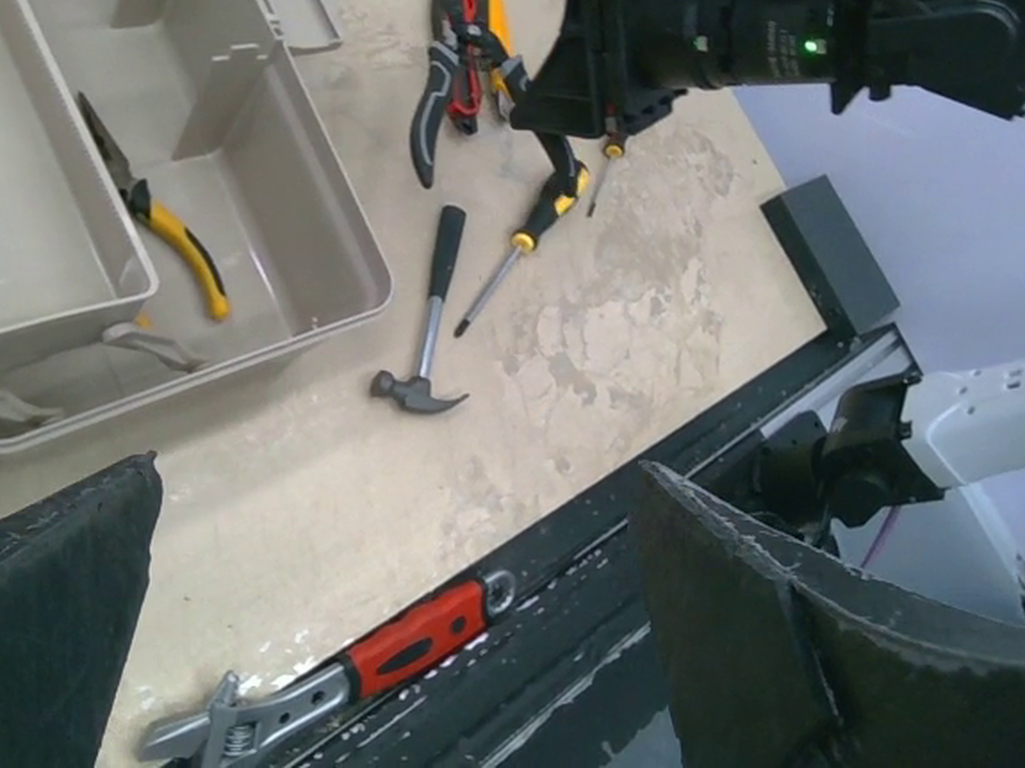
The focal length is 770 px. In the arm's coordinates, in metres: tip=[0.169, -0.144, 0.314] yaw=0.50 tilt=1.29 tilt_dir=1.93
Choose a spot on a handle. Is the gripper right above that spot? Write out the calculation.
Handle: pixel (453, 216)
Spot straight below the gripper: (162, 602)
Error right in the picture ≈ 0.166 m
Error up in the picture ≈ 0.279 m
Picture right, in the arm's axes = (cos(yaw), sin(yaw)) = (cos(0.50), sin(0.50)) = (0.878, 0.479)
Picture up, in the arm's axes = (-sin(yaw), cos(yaw)) = (-0.479, 0.878)
Move = error right × picture right + error up × picture up = 0.166 × (0.878, 0.479) + 0.279 × (-0.479, 0.878) = (0.012, 0.324) m
New position = tip + move = (0.169, -0.144) + (0.012, 0.324) = (0.181, 0.180) m
Distance to move = √(0.012² + 0.324²) = 0.324 m
Lined up (within 0.02 m)? 0.324 ≥ 0.02, so no
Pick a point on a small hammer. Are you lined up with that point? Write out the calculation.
Small hammer: pixel (394, 389)
Spot straight below the gripper: (162, 602)
Error right in the picture ≈ 0.123 m
Error up in the picture ≈ 0.136 m
Picture right, in the arm's axes = (cos(yaw), sin(yaw)) = (cos(0.50), sin(0.50)) = (0.878, 0.479)
Picture up, in the arm's axes = (-sin(yaw), cos(yaw)) = (-0.479, 0.878)
Move = error right × picture right + error up × picture up = 0.123 × (0.878, 0.479) + 0.136 × (-0.479, 0.878) = (0.043, 0.178) m
New position = tip + move = (0.169, -0.144) + (0.043, 0.178) = (0.212, 0.034) m
Distance to move = √(0.043² + 0.178²) = 0.183 m
Lined up (within 0.02 m)? 0.183 ≥ 0.02, so no
